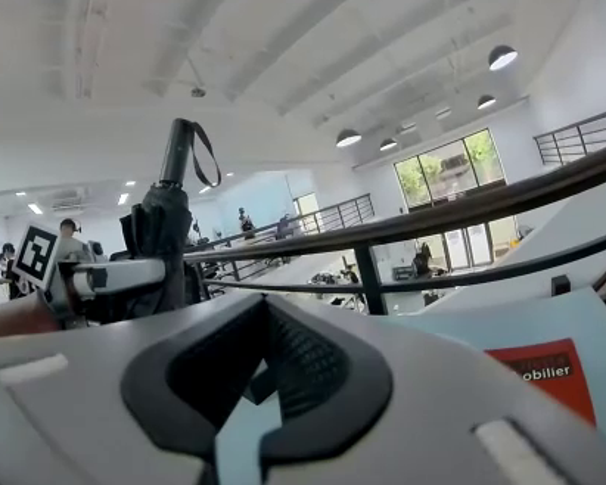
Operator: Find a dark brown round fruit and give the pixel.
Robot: not in view
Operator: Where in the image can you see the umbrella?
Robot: x=167, y=227
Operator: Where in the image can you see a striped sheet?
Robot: not in view
